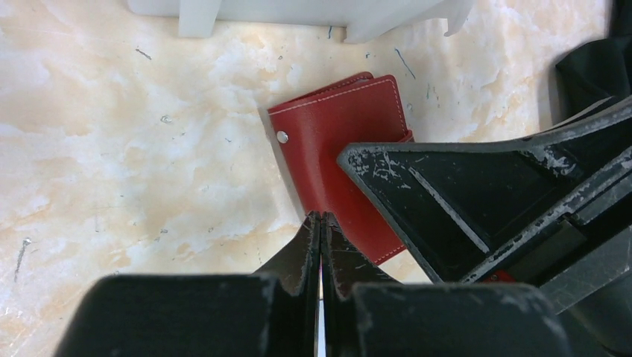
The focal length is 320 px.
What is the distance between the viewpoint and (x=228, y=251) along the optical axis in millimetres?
173

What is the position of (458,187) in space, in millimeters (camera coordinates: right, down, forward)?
(57, 4, 133)

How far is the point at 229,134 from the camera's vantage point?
16.9 centimetres

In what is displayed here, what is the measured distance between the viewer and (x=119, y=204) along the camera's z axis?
0.15m

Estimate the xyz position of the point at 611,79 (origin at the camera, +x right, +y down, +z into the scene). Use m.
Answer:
(0.235, -0.081, 0.258)

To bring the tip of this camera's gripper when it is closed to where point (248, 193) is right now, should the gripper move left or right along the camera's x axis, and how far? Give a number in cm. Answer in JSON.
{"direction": "left", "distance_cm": 4.0}

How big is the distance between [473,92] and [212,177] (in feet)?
0.64

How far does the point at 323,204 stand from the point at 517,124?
0.630ft

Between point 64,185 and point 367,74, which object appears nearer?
point 64,185

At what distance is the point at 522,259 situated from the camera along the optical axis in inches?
4.60

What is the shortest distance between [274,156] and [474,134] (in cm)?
15.7

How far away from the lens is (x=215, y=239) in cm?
17.0

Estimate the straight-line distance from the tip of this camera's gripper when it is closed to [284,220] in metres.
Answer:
0.04

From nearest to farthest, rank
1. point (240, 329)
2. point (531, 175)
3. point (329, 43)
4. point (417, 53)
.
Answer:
1. point (240, 329)
2. point (531, 175)
3. point (329, 43)
4. point (417, 53)

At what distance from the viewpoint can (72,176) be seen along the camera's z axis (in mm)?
142

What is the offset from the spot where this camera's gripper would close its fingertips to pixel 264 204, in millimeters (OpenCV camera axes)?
(-31, -5, 30)

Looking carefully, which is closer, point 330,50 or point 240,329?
point 240,329

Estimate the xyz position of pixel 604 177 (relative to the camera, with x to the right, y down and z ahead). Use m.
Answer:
(0.088, 0.000, 0.099)

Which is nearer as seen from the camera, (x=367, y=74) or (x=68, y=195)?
(x=68, y=195)

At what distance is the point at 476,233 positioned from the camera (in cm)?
12.6

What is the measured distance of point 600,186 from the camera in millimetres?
99

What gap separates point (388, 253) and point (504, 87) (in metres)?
0.17

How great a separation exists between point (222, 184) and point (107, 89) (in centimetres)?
6.7

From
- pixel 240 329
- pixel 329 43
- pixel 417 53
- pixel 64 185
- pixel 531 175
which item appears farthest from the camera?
pixel 417 53

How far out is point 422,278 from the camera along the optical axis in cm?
23.3

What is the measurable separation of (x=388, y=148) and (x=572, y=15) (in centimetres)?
26.9

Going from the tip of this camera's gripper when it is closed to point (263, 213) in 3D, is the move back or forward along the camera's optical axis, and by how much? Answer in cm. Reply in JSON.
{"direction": "forward", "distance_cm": 3.1}
